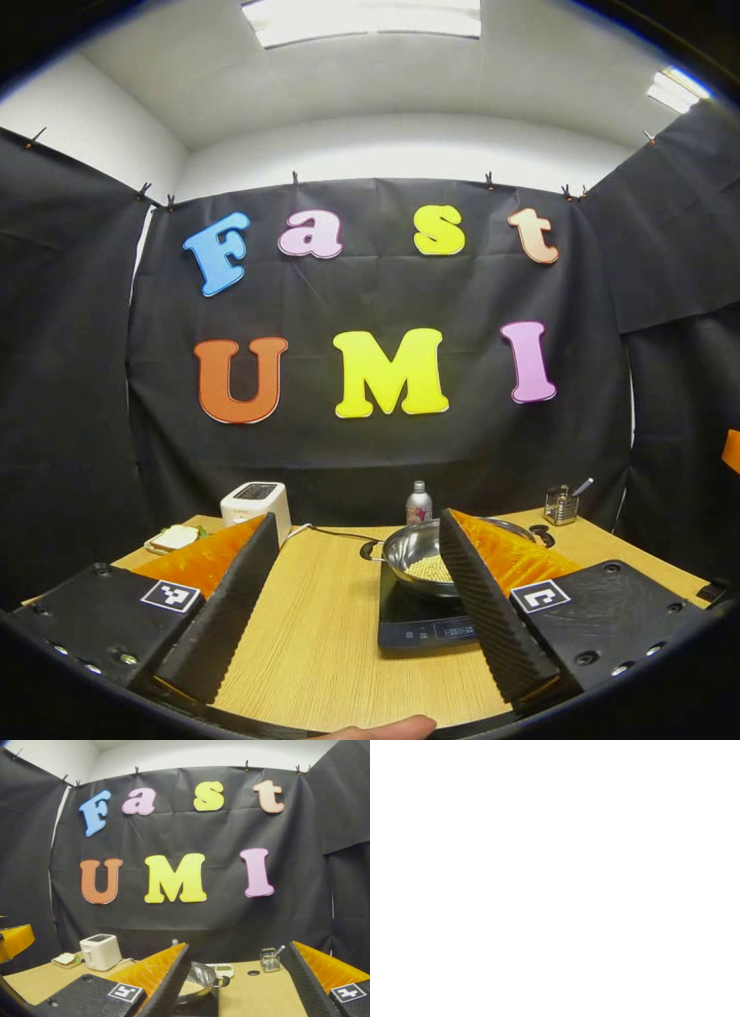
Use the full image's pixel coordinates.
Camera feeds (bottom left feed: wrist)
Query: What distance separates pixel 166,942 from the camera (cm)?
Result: About 103.5 centimeters.
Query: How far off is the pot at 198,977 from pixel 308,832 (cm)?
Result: About 104.9 centimeters.
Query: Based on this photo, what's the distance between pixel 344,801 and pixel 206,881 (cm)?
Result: About 92.3 centimeters.
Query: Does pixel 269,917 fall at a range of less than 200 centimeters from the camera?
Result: Yes.
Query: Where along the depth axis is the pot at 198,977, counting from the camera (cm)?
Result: About 56.0 centimeters.
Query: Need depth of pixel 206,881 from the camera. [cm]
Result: About 106.4 centimeters.
